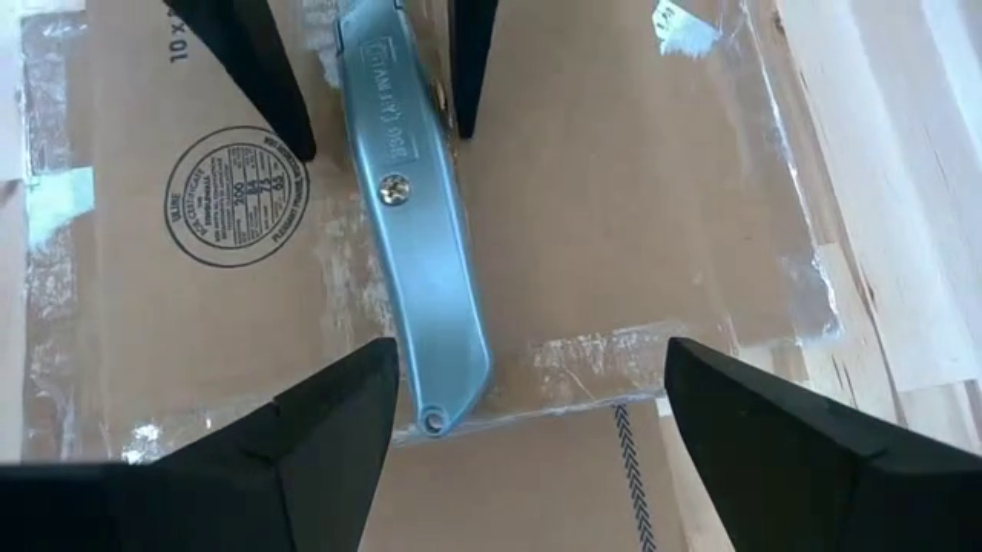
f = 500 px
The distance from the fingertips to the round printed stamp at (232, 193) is 120 mm.
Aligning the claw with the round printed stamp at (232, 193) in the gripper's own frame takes 96 mm left and 22 mm up.
